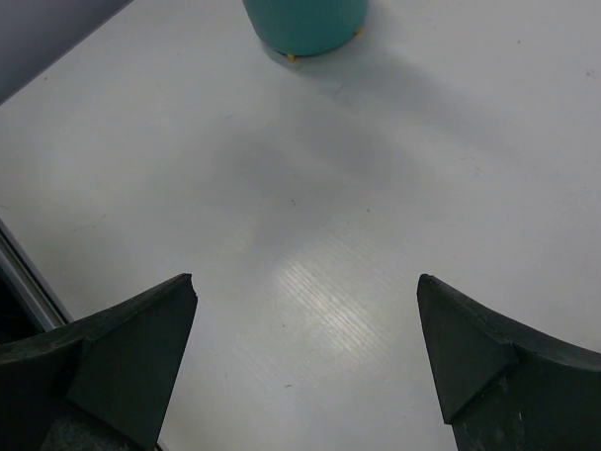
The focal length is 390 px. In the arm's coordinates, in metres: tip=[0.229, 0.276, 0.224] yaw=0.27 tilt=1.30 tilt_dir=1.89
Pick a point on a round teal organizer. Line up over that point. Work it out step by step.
Round teal organizer: at (295, 27)
Spot straight below the gripper: (354, 355)
Offset right in the picture ≈ -0.047 m
Offset up in the picture ≈ 0.335 m
Picture right, in the arm's axes = (cos(yaw), sin(yaw)) = (cos(0.27), sin(0.27)) = (0.964, 0.267)
Picture up, in the arm's axes = (-sin(yaw), cos(yaw)) = (-0.267, 0.964)
Move = offset right × picture right + offset up × picture up = -0.047 × (0.964, 0.267) + 0.335 × (-0.267, 0.964) = (-0.135, 0.310) m
Goal = tip + move = (0.229, 0.276) + (-0.135, 0.310) = (0.094, 0.586) m
Length of the move = √((-0.135)² + 0.310²) = 0.338 m
Lined up already (within 0.02 m)? 0.338 ≥ 0.02, so no
